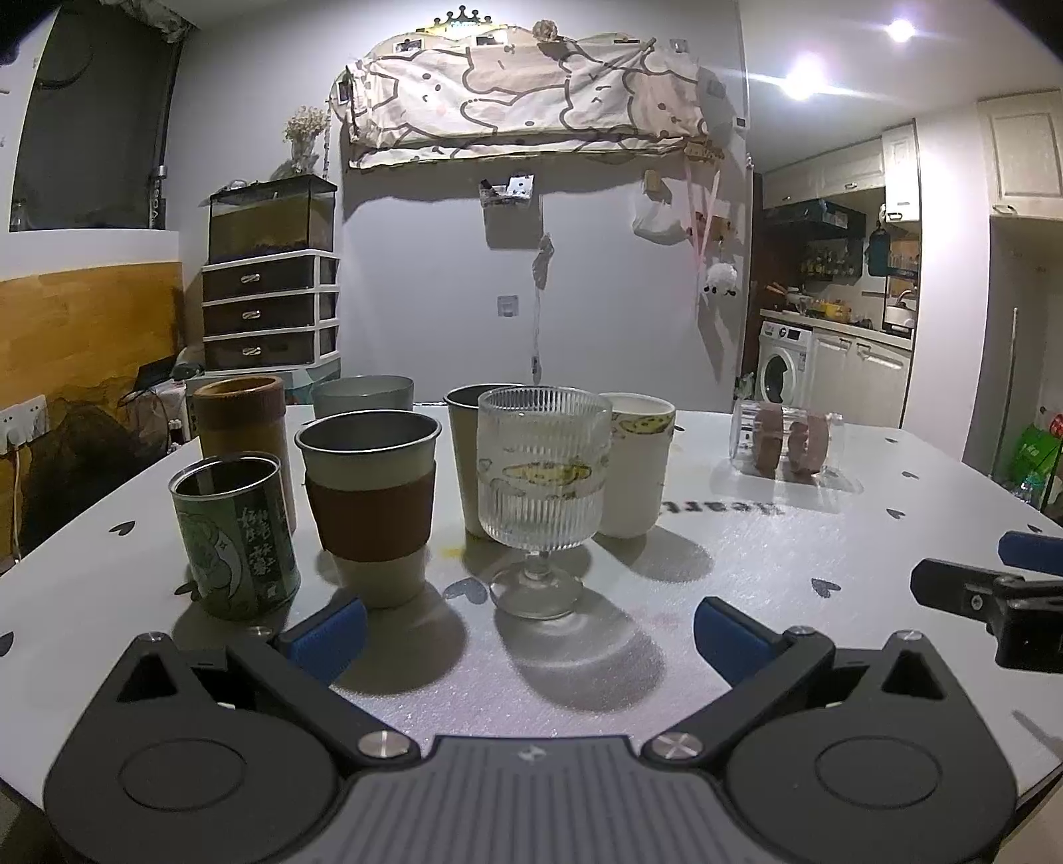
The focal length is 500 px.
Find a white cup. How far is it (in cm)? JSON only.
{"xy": [644, 421], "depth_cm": 31.6}
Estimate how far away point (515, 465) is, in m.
0.235
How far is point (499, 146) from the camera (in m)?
1.014
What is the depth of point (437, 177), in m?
1.069
